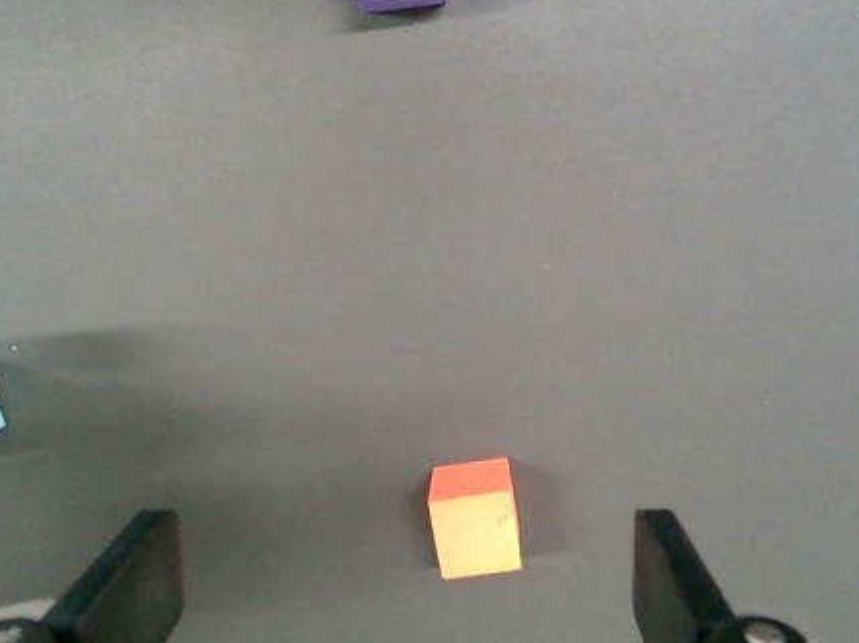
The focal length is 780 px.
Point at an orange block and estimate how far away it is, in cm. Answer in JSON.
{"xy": [470, 496], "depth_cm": 56.3}
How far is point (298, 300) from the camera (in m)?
0.60
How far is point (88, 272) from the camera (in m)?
0.61
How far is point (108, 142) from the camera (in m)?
0.60
